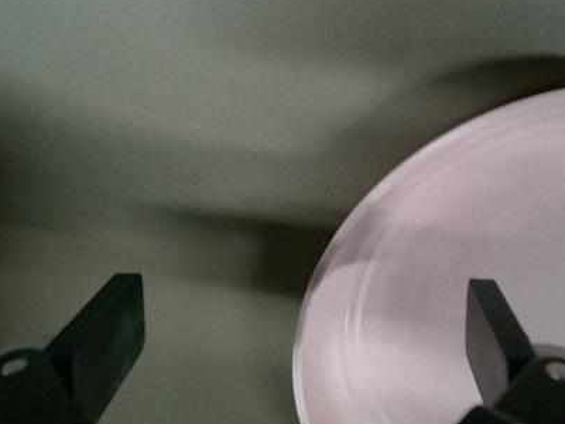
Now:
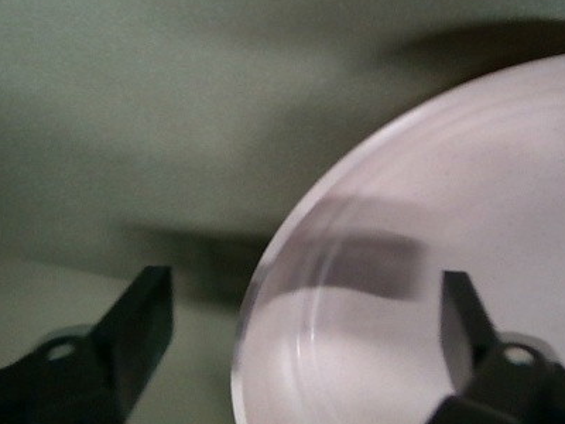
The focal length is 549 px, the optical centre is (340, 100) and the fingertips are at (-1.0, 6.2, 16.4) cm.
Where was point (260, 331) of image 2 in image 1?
[316, 325]
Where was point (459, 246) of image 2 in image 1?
[487, 249]
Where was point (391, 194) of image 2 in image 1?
[428, 203]
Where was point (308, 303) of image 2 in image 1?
[355, 301]
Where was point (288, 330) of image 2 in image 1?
[338, 326]
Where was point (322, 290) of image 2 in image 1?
[368, 289]
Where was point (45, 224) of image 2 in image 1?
[119, 211]
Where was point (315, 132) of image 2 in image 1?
[365, 151]
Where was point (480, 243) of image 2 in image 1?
[505, 246]
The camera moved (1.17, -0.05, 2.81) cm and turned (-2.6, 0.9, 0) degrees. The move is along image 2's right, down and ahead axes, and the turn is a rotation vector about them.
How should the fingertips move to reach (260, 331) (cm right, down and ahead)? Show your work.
Match in image 1: (316, 325)
Lens distortion: small
Without the rotation = (316, 325) rotated by (2.6, -0.9, 0) degrees = (308, 297)
Disparity in x = 308 − 260 = 48 px
Pixels from centre = 308 − 340 = -32 px
Depth = (focal length × move right − pixels from centre × move ahead) ÷ disparity = (549 × 1.17 − (-32) × 2.81) ÷ 48 = (642.33 − (-89.92)) ÷ 48 = 732.25 ÷ 48 = 15.3 cm
Right of the camera = (x − centre x) × depth ÷ focal length = (260 − 340) × 15.3 ÷ 549 = -2.2 cm
Down from the camera = (y − centre y) × depth ÷ focal length = (331 − 100) × 15.3 ÷ 549 = 6.4 cm
From the fingertips = (right, down, depth) − fingertips = (-2.2, 6.4, 15.3) − (-1.0, 6.2, 16.4) = (-1.2, 0.2, -1.1) cm
Between the fingers? yes
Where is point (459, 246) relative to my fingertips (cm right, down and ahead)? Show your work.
Match in image 1: (487, 249)
Lens distortion: small
Without the rotation = (487, 249) rotated by (2.6, -0.9, 0) degrees = (476, 222)
Disparity in y = 222 − 246 = -24 px
Pixels from centre = 222 − 100 = 122 px
Depth = (focal length × move down − pixels from centre × move ahead) ÷ disparity = (549 × (-0.05) − 122 × 2.81) ÷ (-24) = (-27.45 − 342.82) ÷ (-24) = -370.27 ÷ (-24) = 15.4 cm
Right of the camera = (x − centre x) × depth ÷ focal length = (459 − 340) × 15.4 ÷ 549 = 3.3 cm
Down from the camera = (y − centre y) × depth ÷ focal length = (246 − 100) × 15.4 ÷ 549 = 4.1 cm
From the fingertips = (right, down, depth) − fingertips = (3.3, 4.1, 15.4) − (-1.0, 6.2, 16.4) = (4.3, -2.1, -1.0) cm
Between the fingers? no
